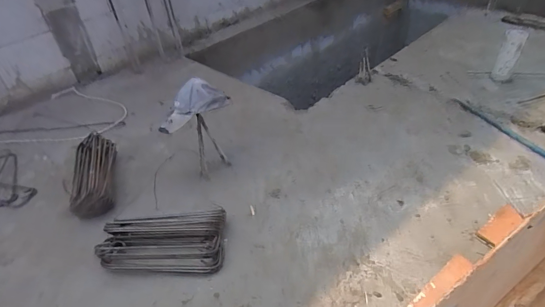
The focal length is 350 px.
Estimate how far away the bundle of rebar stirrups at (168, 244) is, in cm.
113.5
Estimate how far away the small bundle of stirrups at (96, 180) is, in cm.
140.7
